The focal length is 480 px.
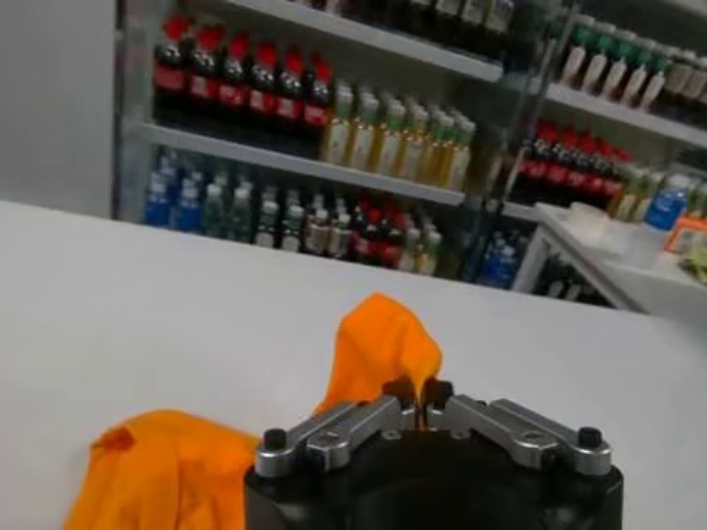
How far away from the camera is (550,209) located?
1.254 m

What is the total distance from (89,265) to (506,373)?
0.453 metres

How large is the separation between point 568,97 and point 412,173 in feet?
1.650

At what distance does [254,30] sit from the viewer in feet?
4.664

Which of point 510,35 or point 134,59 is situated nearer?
point 134,59

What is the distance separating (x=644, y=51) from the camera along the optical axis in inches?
51.50

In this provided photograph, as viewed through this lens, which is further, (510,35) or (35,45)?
(35,45)

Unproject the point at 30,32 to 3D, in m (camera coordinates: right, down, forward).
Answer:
(-1.004, -0.725, 1.563)

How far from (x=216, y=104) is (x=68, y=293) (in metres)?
0.863

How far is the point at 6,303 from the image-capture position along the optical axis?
427mm

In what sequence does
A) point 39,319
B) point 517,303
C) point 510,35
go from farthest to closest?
point 510,35 > point 517,303 > point 39,319

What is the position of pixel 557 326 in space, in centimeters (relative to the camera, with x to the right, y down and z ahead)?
(28.4, 8.5, 63.6)

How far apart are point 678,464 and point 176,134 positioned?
3.916ft

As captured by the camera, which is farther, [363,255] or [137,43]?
[363,255]

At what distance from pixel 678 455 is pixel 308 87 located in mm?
1102

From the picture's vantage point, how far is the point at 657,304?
83.1 centimetres

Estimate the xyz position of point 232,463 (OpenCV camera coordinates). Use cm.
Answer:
(-7.8, 12.9, 31.3)

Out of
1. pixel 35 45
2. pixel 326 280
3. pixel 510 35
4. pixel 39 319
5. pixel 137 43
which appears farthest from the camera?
pixel 35 45

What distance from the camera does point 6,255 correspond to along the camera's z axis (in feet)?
1.593

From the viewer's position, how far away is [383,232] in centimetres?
139.8

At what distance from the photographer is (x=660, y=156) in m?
1.743

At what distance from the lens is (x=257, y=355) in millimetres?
444

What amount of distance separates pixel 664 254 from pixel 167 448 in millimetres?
1250
